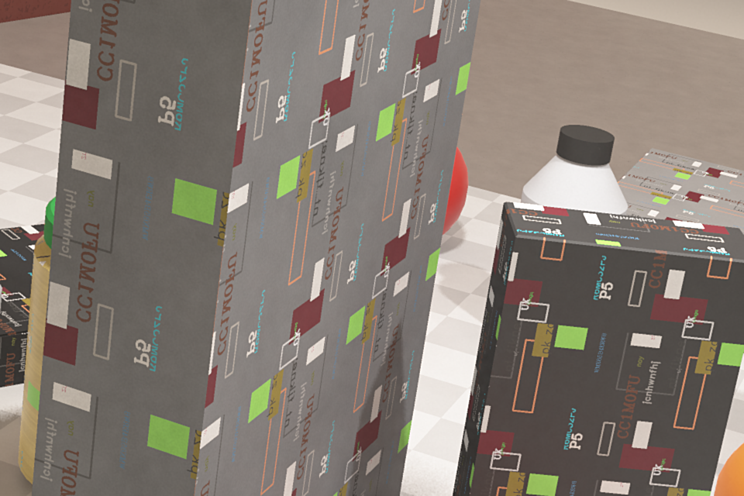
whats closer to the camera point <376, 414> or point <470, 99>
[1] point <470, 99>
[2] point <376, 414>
2
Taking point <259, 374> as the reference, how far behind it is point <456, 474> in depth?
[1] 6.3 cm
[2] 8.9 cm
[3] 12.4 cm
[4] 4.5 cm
3
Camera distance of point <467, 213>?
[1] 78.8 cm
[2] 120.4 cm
2
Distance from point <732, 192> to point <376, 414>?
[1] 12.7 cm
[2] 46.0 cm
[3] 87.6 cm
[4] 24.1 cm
2
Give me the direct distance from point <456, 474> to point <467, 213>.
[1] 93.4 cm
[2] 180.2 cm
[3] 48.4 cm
3
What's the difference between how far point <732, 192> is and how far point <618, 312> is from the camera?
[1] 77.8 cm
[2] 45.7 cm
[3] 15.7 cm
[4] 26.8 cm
2
